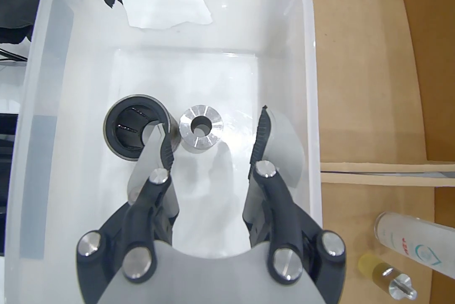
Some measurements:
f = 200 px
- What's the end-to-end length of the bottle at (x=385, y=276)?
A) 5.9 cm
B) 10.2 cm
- A
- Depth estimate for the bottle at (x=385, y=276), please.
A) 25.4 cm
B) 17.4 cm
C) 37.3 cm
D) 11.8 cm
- B
